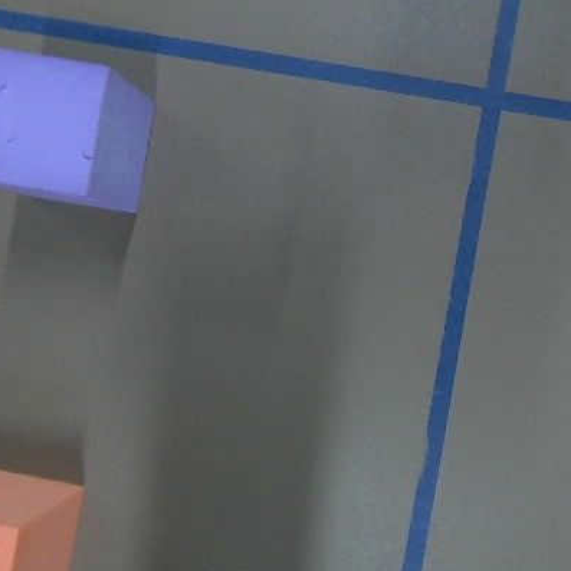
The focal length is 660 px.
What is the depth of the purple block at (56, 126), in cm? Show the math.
True size ≈ 6.2 cm
Opposite edges: (45, 197), (68, 60)
Size in pixels = sqrt((68 - 45)^2 + (197 - 60)^2) = 139 px
Distance from the camera = focal length * true size / size in pixels = 660 * 6.2 / 139 = 29.4 cm
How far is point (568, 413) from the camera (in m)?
0.353
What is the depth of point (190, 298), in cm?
35.6
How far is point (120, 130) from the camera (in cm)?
31.9
